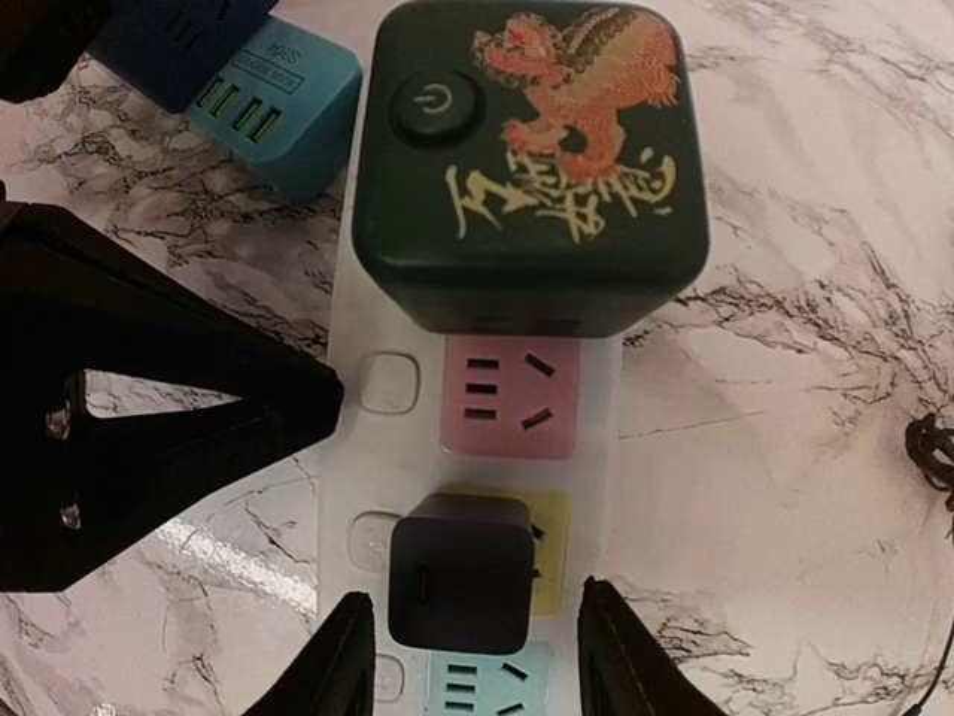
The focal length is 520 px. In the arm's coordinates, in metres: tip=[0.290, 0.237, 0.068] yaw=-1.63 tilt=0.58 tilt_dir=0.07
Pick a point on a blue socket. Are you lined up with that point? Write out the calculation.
Blue socket: pixel (485, 686)
Where the gripper would land: (470, 615)
Gap right in the image ≈ 0.001 m
Gap up in the image ≈ -0.036 m
Image right, in the arm's axes = (cos(yaw), sin(yaw)) = (cos(-1.63), sin(-1.63)) = (-0.059, -0.998)
Image up, in the arm's axes = (-sin(yaw), cos(yaw)) = (0.998, -0.059)
Move = gap right × image right + gap up × image up = 0.001 × (-0.059, -0.998) + (-0.036) × (0.998, -0.059) = (-0.036, 0.001) m
New position = tip + move = (0.290, 0.237) + (-0.036, 0.001) = (0.254, 0.238) m
Length of the move = √((-0.036)² + 0.001²) = 0.036 m
Lined up (within 0.02 m)? 0.036 ≥ 0.02, so no
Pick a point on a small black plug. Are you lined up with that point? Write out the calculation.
Small black plug: pixel (459, 575)
Where the gripper would land: (470, 615)
Gap right in the image ≈ -0.003 m
Gap up in the image ≈ 0.009 m
Image right, in the arm's axes = (cos(yaw), sin(yaw)) = (cos(-1.63), sin(-1.63)) = (-0.059, -0.998)
Image up, in the arm's axes = (-sin(yaw), cos(yaw)) = (0.998, -0.059)
Move = gap right × image right + gap up × image up = -0.003 × (-0.059, -0.998) + 0.009 × (0.998, -0.059) = (0.009, 0.002) m
New position = tip + move = (0.290, 0.237) + (0.009, 0.002) = (0.299, 0.239) m
Length of the move = √(0.009² + 0.002²) = 0.009 m
Lined up (within 0.02 m)? 0.009 < 0.02, so yes
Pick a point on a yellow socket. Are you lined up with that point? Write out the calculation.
Yellow socket: pixel (549, 560)
Where the gripper would land: (470, 615)
Gap right in the image ≈ 0.018 m
Gap up in the image ≈ 0.003 m
Image right, in the arm's axes = (cos(yaw), sin(yaw)) = (cos(-1.63), sin(-1.63)) = (-0.059, -0.998)
Image up, in the arm's axes = (-sin(yaw), cos(yaw)) = (0.998, -0.059)
Move = gap right × image right + gap up × image up = 0.018 × (-0.059, -0.998) + 0.003 × (0.998, -0.059) = (0.002, -0.018) m
New position = tip + move = (0.290, 0.237) + (0.002, -0.018) = (0.292, 0.219) m
Length of the move = √(0.002² + (-0.018)²) = 0.018 m
Lined up (within 0.02 m)? 0.018 < 0.02, so yes
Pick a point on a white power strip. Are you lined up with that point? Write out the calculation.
White power strip: pixel (403, 478)
Where the gripper would land: (470, 615)
Gap right in the image ≈ -0.020 m
Gap up in the image ≈ 0.025 m
Image right, in the arm's axes = (cos(yaw), sin(yaw)) = (cos(-1.63), sin(-1.63)) = (-0.059, -0.998)
Image up, in the arm's axes = (-sin(yaw), cos(yaw)) = (0.998, -0.059)
Move = gap right × image right + gap up × image up = -0.020 × (-0.059, -0.998) + 0.025 × (0.998, -0.059) = (0.026, 0.018) m
New position = tip + move = (0.290, 0.237) + (0.026, 0.018) = (0.316, 0.255) m
Length of the move = √(0.026² + 0.018²) = 0.032 m
Lined up (within 0.02 m)? 0.032 ≥ 0.02, so no
